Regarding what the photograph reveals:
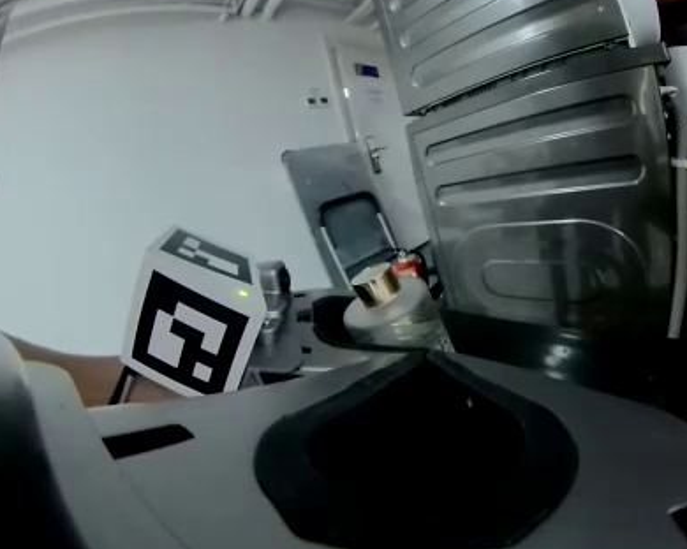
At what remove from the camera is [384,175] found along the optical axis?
2.112m

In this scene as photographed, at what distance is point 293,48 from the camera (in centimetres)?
162.0

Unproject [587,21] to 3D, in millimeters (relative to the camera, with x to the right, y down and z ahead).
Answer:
(316, -348, 157)

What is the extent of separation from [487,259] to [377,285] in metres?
0.426

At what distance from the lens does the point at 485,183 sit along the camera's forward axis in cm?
42.6

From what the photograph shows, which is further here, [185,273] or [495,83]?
[495,83]

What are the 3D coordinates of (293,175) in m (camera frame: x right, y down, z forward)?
(-0.331, -0.604, 1.616)

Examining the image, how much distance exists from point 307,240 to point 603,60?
1.791 metres

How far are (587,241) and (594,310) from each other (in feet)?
0.461

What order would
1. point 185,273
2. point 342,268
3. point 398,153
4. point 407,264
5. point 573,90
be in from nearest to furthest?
point 185,273, point 573,90, point 407,264, point 342,268, point 398,153

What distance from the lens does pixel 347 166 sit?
182.5 centimetres

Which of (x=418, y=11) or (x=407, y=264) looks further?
(x=407, y=264)

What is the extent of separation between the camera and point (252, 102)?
1.580m

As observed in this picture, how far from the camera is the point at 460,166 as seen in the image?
1.485 feet

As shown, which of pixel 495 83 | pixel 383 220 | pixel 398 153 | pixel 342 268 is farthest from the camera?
pixel 398 153

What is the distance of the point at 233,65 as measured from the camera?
4.818ft

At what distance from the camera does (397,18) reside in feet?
1.306

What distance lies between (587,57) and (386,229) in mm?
1747

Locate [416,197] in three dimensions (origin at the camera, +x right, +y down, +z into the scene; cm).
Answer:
(65.7, -70.2, 230.7)

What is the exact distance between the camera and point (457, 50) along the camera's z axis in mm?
340

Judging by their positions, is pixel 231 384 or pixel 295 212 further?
pixel 295 212

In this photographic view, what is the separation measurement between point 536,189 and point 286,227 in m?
1.605

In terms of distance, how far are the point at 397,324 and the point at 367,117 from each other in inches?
88.73
